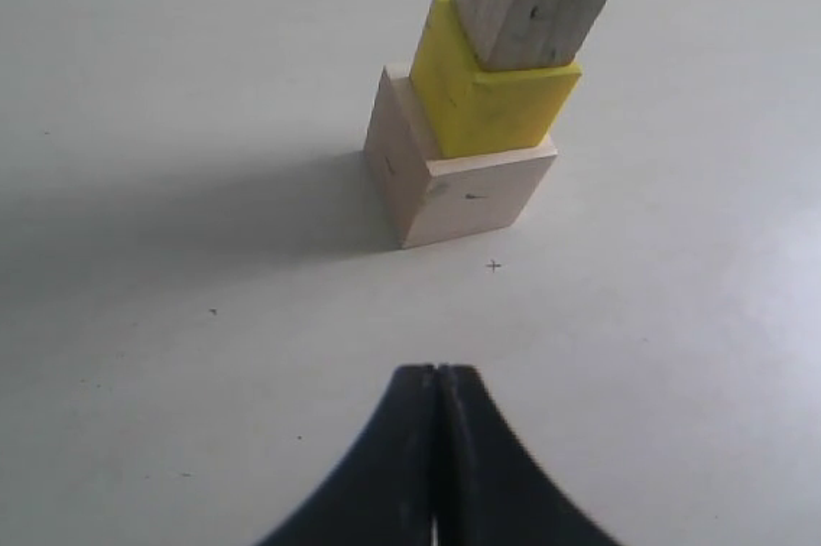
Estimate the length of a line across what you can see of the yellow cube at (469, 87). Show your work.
Real size ≈ 8.1 cm
Edge pixels: (414, 58), (547, 129)
Size in the image = √((547 - 414)² + (129 - 58)²) = 151 px
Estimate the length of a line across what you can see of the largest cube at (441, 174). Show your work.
Real size ≈ 10.5 cm
Edge pixels: (368, 137), (517, 213)
Size in the image = √((517 - 368)² + (213 - 137)²) = 167 px
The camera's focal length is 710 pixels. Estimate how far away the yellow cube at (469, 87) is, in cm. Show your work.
Distance = focal length × real size / size in the image = 710 × 8.1 / 151 = 38.1 cm
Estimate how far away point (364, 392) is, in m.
0.382
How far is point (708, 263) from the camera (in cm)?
48.5
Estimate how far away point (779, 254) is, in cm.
50.4
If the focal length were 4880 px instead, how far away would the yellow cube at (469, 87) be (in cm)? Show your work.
Distance = focal length × real size / size in the image = 4880 × 8.1 / 151 = 261.8 cm
